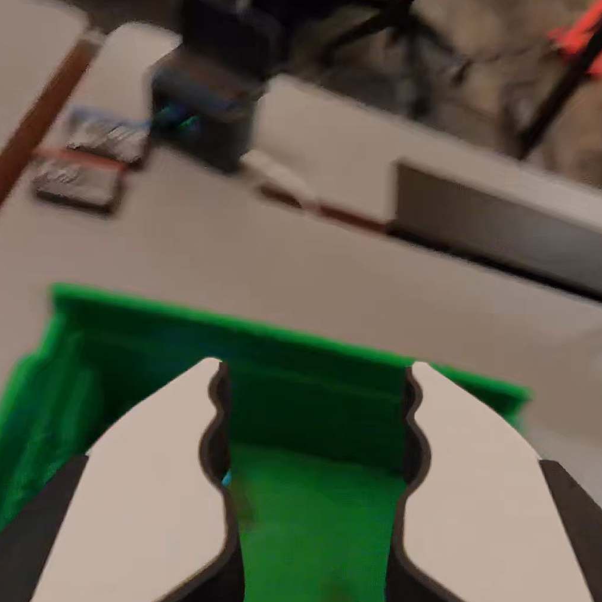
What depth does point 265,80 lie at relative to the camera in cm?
41.6

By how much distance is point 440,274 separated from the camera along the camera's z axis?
0.41 metres

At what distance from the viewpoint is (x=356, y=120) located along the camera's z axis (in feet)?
1.71

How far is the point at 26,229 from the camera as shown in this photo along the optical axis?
336 mm

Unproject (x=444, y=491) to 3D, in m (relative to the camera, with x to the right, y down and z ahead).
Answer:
(0.025, 0.034, 0.078)

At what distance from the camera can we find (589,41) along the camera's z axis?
1.81 meters

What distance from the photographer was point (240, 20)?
398mm

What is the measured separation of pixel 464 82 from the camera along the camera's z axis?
2275 millimetres

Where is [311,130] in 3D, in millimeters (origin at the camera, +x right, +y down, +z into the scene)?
(12, -149, 490)

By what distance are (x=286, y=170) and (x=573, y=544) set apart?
408 millimetres

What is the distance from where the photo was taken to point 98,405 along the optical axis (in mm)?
237

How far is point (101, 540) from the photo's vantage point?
0.230ft

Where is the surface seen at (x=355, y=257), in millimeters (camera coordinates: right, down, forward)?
(45, -29, 400)
